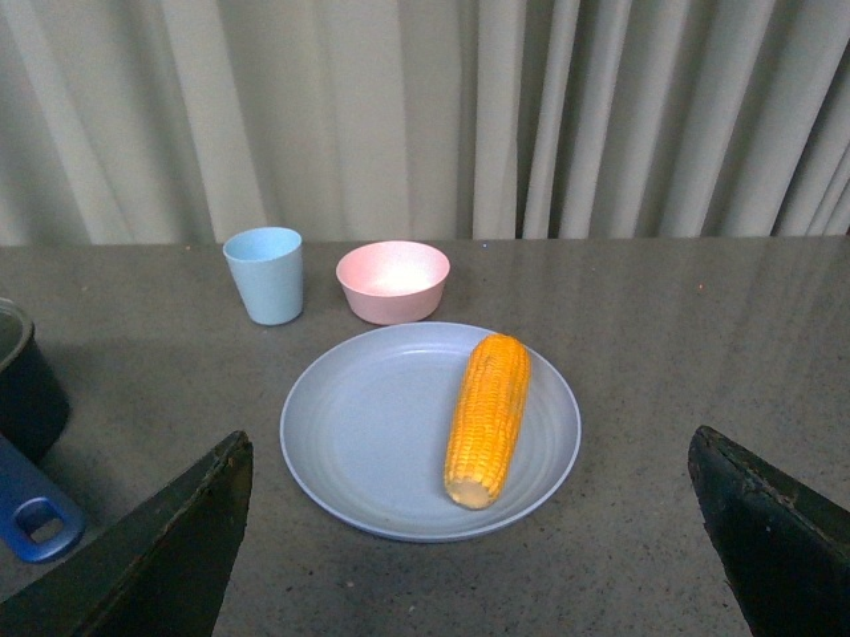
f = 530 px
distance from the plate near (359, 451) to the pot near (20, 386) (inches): 10
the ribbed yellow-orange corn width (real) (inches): 2
